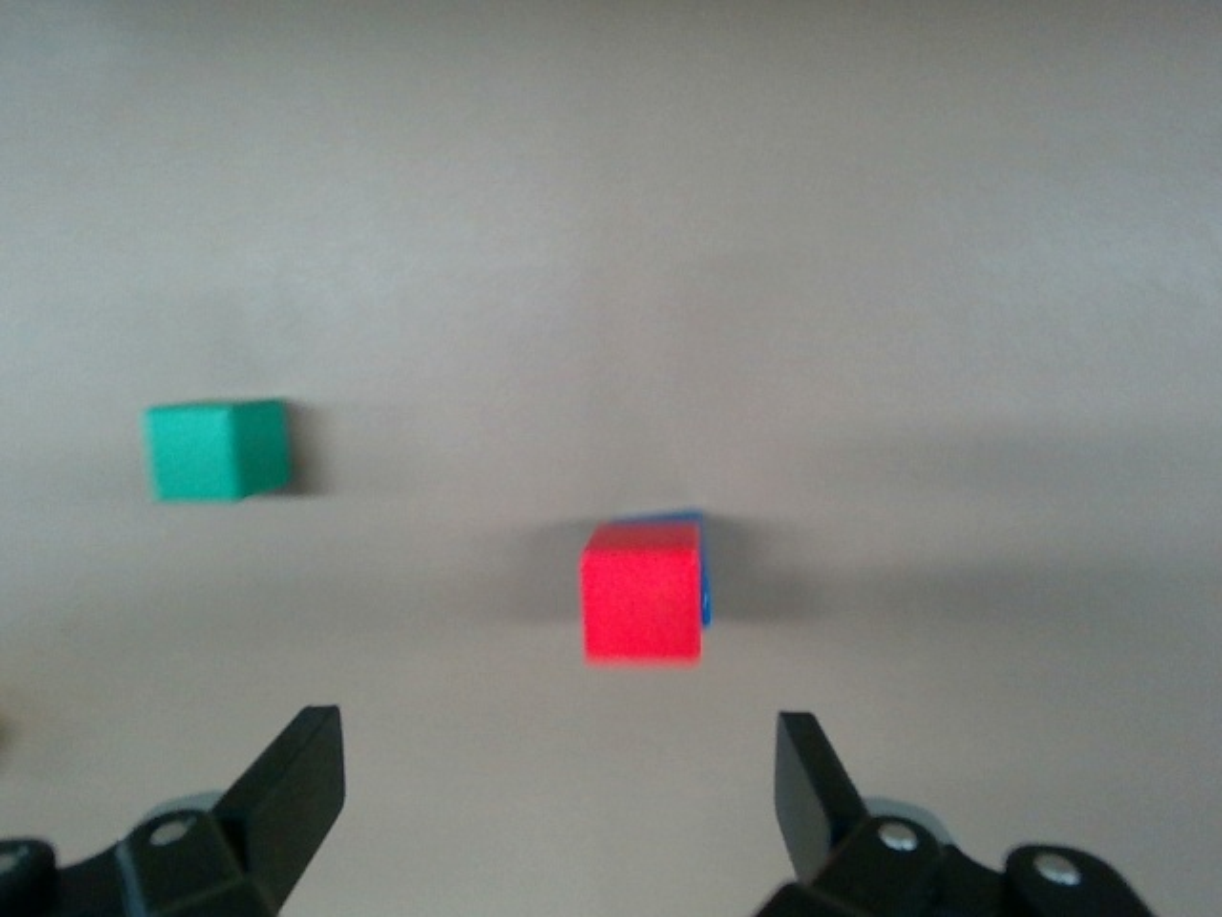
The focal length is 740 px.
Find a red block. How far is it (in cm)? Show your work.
Location: (638, 568)
Endpoints: (581, 593), (699, 593)
Span in the image = 699 - 581 = 118 px
Actual span: about 5.1 cm
Distance from the camera = focal length * actual span / span in the image = 740 * 5.1 / 118 = 32.0 cm
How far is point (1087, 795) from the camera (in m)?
0.396
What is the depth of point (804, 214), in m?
0.368
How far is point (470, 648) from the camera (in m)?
0.425
